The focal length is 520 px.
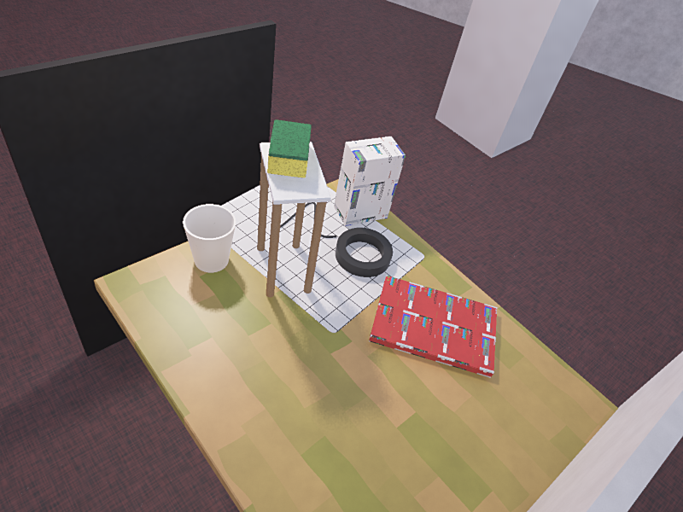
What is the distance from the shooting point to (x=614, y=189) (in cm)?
251.3

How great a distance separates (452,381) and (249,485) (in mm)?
361

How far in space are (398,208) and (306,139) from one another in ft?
4.632

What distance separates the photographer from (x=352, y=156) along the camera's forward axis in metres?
0.981

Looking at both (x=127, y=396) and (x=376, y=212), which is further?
(x=127, y=396)

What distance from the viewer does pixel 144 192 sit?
126.7 centimetres

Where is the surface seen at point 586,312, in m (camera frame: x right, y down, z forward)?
(0.909, 0.210, 1.936)

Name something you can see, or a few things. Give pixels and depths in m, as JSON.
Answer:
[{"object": "book", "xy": [436, 326], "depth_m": 0.918}, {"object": "box", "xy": [368, 179], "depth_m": 1.004}, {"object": "sponge", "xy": [288, 148], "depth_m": 0.774}]

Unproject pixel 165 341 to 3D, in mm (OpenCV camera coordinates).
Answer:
(-281, 137, 834)

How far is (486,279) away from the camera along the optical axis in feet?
6.480

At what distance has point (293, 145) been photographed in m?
0.782

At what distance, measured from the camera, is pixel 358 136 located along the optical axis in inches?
98.32

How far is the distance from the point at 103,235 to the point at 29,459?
0.595 meters

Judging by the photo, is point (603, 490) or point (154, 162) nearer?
point (603, 490)

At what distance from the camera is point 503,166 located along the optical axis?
2505 mm

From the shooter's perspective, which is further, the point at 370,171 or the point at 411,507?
the point at 370,171

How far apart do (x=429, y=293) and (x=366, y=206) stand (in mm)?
223

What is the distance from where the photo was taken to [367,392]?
0.828m
